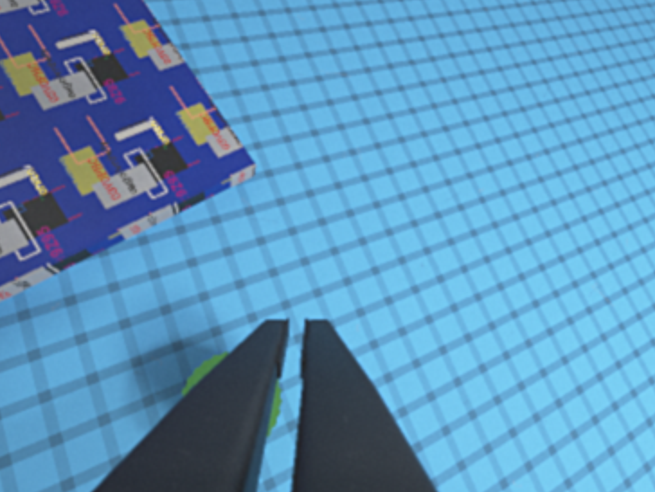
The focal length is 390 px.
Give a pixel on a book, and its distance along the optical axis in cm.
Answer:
(24,145), 21.0 cm

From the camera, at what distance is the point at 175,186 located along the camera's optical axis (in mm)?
224

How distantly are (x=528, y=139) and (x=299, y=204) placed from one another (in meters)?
0.211

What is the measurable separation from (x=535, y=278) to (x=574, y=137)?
14.8 cm

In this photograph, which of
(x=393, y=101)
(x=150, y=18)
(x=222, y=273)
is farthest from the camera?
(x=393, y=101)

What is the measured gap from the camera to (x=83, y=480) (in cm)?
18.3

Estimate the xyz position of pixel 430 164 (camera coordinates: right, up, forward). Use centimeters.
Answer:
(7.8, 6.1, 29.5)

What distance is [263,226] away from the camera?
24.6cm

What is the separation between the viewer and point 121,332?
20.7cm

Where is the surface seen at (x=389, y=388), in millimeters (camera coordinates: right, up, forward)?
(37, -86, 235)

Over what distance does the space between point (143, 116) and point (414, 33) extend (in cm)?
23.4

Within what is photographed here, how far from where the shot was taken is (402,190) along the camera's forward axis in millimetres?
281

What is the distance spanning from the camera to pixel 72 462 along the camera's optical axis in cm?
18.4

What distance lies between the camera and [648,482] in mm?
260

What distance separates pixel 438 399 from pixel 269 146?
196 mm

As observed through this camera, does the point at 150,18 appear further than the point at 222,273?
Yes

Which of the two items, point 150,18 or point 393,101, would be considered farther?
point 393,101

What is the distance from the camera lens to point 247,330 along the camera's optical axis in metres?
0.224
